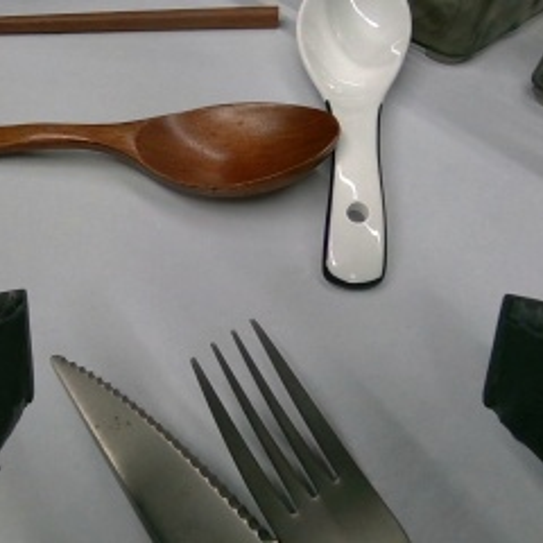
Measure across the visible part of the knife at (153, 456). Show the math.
Physical size: about 1.5 cm
Opposite edges: (123, 486), (173, 438)
Apparent size = sqrt((173 - 123)^2 + (486 - 438)^2) = 69 px
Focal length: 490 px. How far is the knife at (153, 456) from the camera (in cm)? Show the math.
Distance = focal length * physical size / apparent size = 490 * 1.5 / 69 = 10.7 cm
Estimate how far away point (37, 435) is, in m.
0.12
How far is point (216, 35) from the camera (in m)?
0.21
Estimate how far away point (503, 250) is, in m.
0.14
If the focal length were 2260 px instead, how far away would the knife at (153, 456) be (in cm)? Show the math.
Distance = focal length * physical size / apparent size = 2260 * 1.5 / 69 = 49.1 cm
